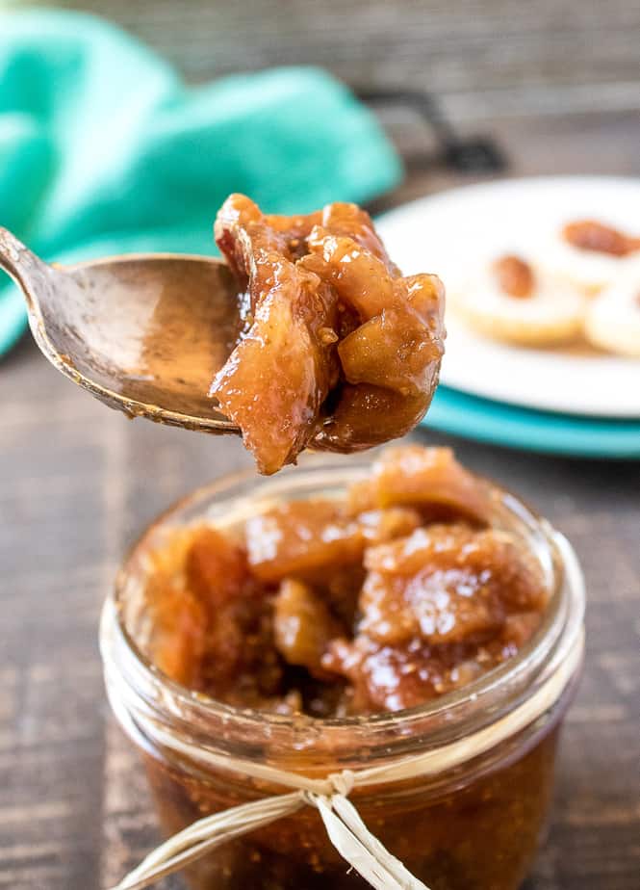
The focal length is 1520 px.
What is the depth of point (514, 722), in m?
0.26
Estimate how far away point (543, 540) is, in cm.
28.8
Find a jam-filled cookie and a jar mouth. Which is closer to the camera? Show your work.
Jam-filled cookie: at (521, 303), depth: about 45.9 cm
Jar mouth: at (377, 724), depth: about 25.0 cm
Compare the depths: 25.0 < 45.9
Closer to the camera: jar mouth
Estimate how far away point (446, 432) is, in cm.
40.8
